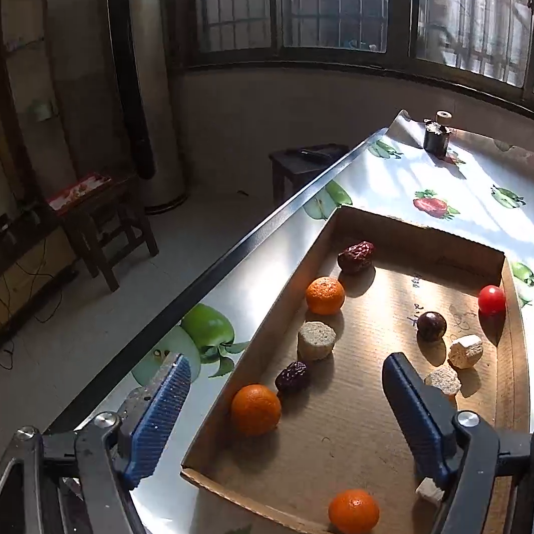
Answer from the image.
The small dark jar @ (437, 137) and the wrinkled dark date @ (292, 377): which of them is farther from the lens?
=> The small dark jar
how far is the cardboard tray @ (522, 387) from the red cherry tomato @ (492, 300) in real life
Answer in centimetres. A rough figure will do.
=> Approx. 10 centimetres
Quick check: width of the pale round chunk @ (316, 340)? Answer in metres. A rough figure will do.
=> Approx. 0.03 metres
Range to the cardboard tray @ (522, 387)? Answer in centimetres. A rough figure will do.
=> Approx. 17 centimetres
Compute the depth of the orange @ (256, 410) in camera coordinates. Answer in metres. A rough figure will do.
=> Approx. 0.18 metres
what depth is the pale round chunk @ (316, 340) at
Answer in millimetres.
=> Approx. 225 millimetres
